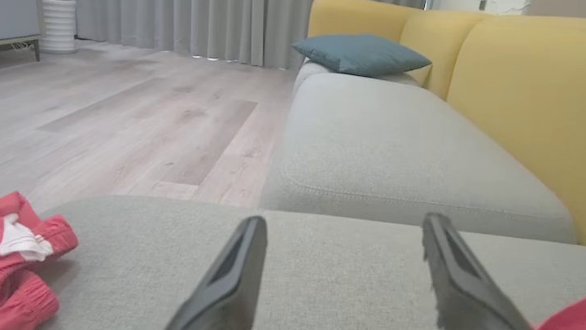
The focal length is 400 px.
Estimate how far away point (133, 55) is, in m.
3.146
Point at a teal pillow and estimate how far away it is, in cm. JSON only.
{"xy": [359, 54], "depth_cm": 167.3}
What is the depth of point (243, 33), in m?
3.505
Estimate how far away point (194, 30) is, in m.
3.478
